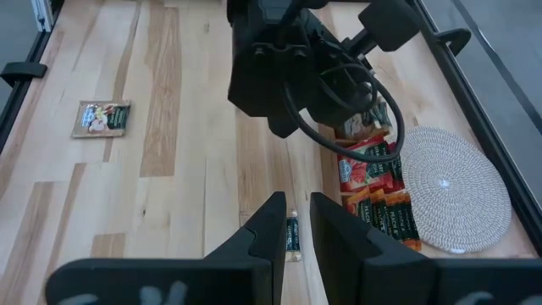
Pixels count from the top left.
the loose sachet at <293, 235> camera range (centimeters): 35.1
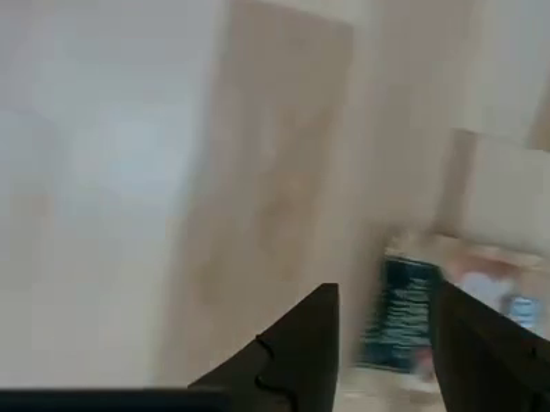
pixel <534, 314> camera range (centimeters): 16.1
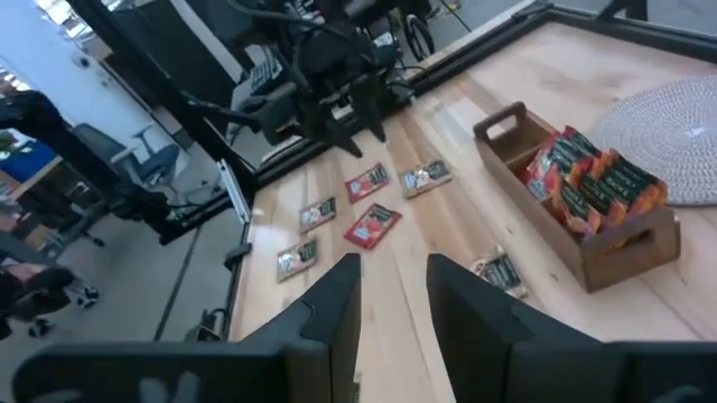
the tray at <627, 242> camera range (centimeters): 29.3
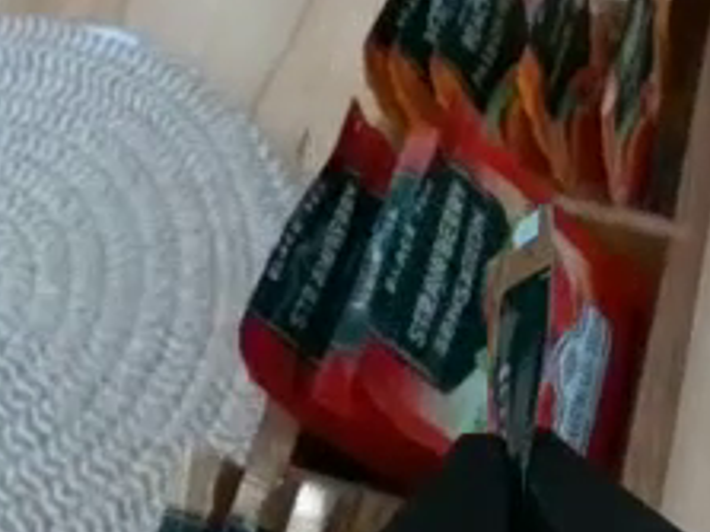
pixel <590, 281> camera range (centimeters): 22.3
